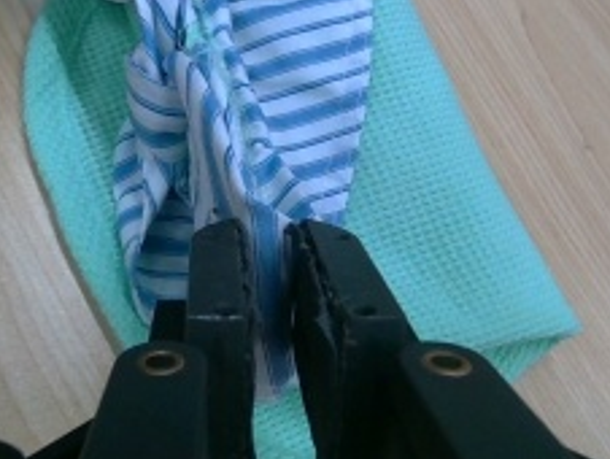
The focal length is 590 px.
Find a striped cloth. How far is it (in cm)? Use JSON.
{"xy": [265, 58], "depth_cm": 16.2}
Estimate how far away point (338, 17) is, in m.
0.165
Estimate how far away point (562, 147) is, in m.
0.207
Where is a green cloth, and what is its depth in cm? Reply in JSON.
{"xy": [433, 222], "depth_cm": 16.2}
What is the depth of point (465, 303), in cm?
15.9
